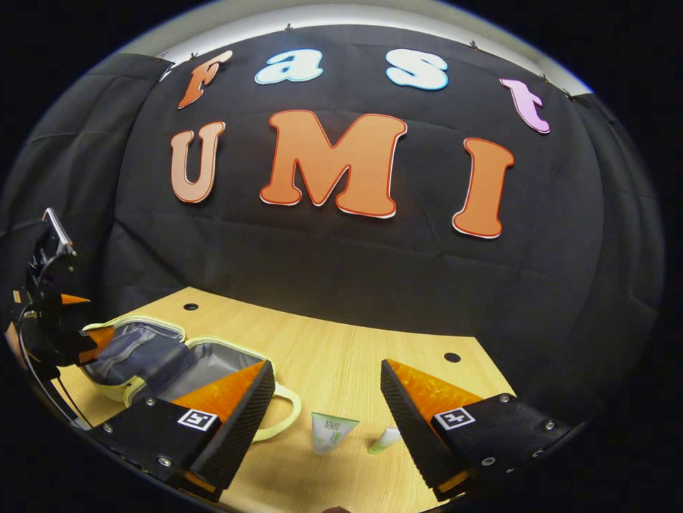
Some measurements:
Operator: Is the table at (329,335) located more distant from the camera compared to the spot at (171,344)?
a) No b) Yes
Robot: b) Yes
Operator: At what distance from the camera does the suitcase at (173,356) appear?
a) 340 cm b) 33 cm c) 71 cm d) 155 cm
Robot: b) 33 cm
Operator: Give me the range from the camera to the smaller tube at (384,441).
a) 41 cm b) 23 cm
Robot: b) 23 cm
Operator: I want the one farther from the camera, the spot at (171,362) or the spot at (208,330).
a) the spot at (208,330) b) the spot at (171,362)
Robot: a) the spot at (208,330)
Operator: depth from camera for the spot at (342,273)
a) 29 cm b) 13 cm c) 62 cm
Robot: c) 62 cm
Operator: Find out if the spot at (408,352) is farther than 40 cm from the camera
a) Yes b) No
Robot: a) Yes
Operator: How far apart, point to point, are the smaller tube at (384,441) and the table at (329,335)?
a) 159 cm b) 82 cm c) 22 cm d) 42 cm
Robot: d) 42 cm
